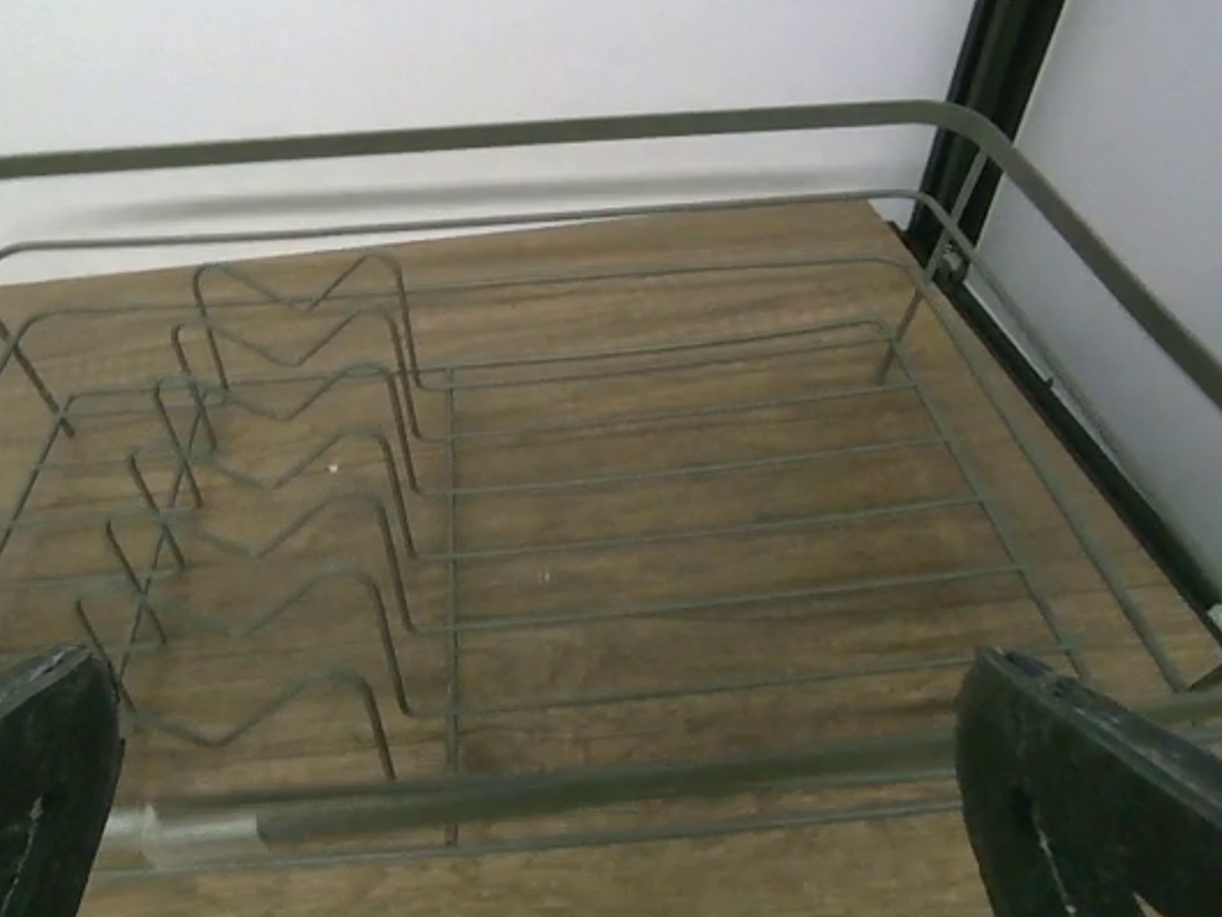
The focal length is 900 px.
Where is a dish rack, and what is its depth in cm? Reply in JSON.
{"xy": [606, 516], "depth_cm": 35.2}
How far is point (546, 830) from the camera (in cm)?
26.5
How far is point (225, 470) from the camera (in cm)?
37.3
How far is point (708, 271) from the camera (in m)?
0.468
